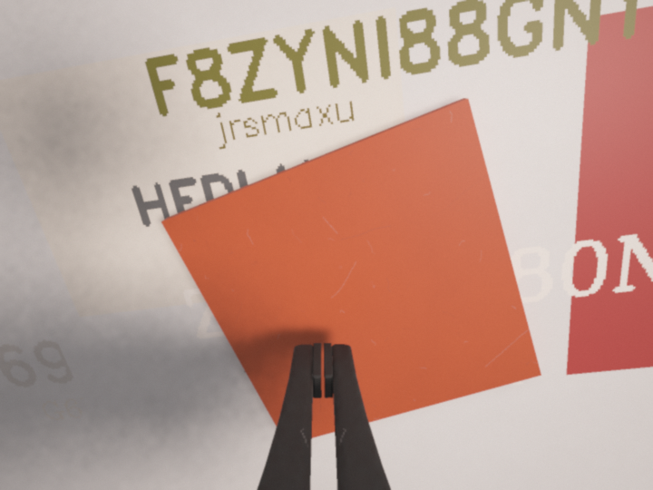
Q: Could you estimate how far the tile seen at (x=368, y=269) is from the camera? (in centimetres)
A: Roughly 11.8 cm.
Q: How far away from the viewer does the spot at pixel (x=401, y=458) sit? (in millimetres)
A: It's 150 mm away.
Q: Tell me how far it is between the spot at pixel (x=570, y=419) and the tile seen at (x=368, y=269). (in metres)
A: They're about 0.093 m apart.
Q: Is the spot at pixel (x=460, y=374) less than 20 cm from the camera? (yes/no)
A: yes
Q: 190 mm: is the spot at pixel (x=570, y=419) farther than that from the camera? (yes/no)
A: no
